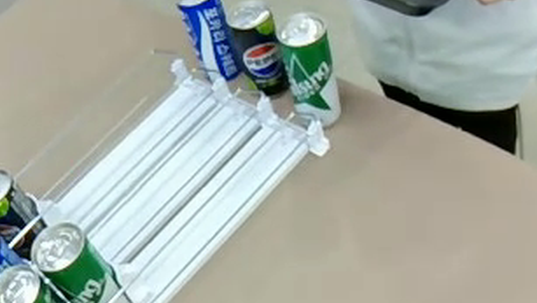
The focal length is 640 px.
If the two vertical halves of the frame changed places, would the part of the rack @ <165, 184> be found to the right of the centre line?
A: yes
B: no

A: yes

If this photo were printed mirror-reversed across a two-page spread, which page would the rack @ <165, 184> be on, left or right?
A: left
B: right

B: right

